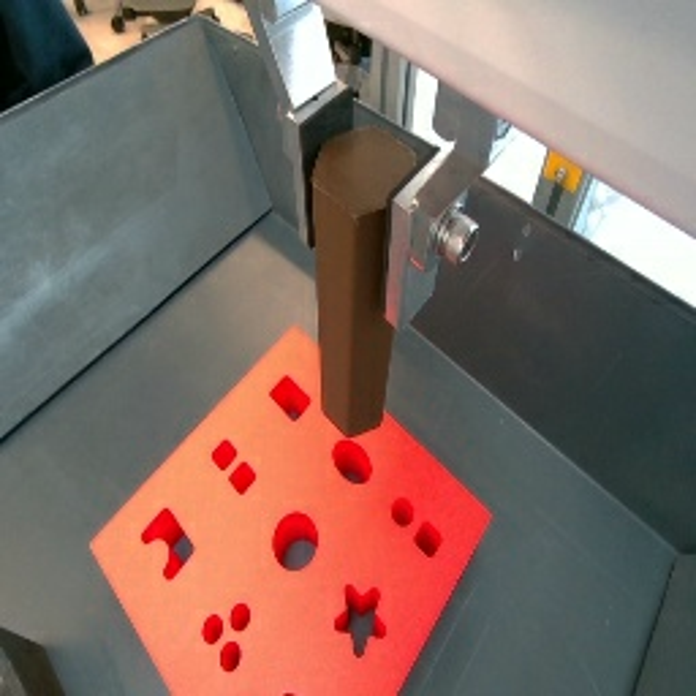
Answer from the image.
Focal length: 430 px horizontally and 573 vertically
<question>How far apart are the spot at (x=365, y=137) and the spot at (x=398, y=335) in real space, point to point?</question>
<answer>The distance of the spot at (x=365, y=137) from the spot at (x=398, y=335) is about 36.2 cm.</answer>
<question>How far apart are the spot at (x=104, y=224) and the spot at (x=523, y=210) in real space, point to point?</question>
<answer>The distance of the spot at (x=104, y=224) from the spot at (x=523, y=210) is about 43.7 cm.</answer>
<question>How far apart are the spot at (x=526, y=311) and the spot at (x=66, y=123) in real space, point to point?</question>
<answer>The distance of the spot at (x=526, y=311) from the spot at (x=66, y=123) is about 49.0 cm.</answer>
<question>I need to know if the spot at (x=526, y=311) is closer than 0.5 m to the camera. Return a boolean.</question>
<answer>True</answer>
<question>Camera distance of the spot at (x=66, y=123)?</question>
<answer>The distance between the lens and the spot at (x=66, y=123) is 45.1 cm.</answer>
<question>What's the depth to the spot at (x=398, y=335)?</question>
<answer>From the lens, the spot at (x=398, y=335) is about 48.9 cm away.</answer>
